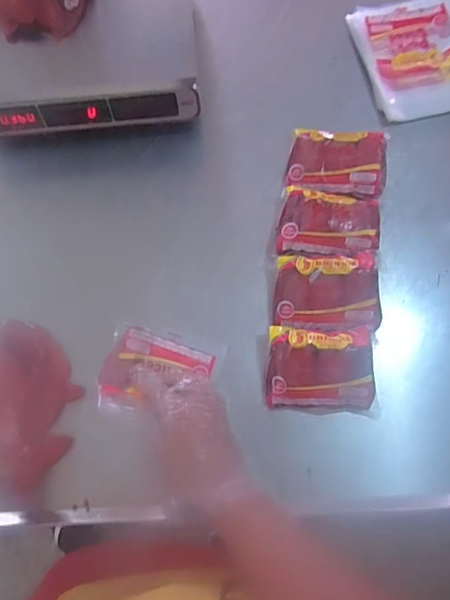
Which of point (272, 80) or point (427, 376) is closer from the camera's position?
point (427, 376)

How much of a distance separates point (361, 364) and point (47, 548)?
1.118 meters

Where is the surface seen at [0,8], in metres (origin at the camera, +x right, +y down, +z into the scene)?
(-0.290, -0.378, 0.608)

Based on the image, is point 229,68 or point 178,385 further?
point 229,68

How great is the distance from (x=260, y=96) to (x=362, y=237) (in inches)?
11.58

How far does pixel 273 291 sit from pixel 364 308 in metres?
0.118

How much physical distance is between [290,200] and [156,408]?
325mm

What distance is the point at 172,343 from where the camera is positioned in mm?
629

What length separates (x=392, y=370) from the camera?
0.629m

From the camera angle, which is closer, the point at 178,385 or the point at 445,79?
the point at 178,385

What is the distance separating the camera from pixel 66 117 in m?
0.672

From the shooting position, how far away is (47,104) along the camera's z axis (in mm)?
658

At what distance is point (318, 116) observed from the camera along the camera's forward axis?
0.721 m

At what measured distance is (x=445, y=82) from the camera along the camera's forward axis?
2.325 feet

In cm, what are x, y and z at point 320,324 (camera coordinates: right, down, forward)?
(12.2, 3.2, 60.3)

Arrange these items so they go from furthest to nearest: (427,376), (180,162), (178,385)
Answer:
(180,162) → (427,376) → (178,385)

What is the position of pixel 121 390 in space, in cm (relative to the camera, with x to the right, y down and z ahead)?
(-13.2, 11.6, 60.0)

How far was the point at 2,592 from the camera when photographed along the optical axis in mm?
1209

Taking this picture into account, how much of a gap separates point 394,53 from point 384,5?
0.300 ft

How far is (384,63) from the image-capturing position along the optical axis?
71.7 centimetres

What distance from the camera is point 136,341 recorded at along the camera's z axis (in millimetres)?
615

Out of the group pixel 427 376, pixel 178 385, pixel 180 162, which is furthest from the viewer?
pixel 180 162

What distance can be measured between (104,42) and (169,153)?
170 mm
